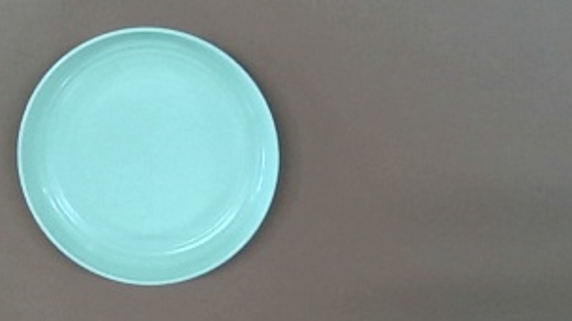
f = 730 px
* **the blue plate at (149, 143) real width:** 198mm
